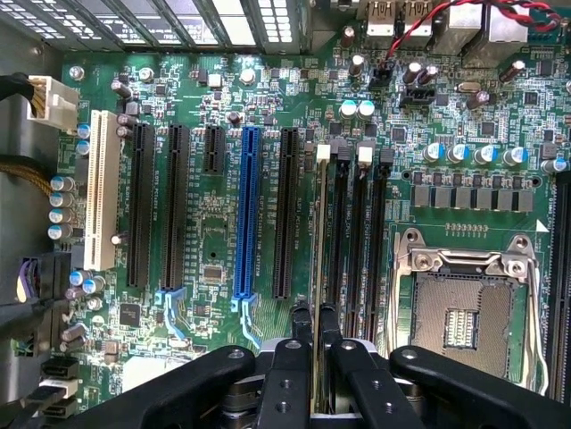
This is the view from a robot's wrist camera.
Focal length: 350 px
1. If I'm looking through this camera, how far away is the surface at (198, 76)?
0.196 metres
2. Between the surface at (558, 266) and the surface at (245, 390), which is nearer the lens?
The surface at (245, 390)
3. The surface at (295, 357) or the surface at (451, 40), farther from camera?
The surface at (451, 40)
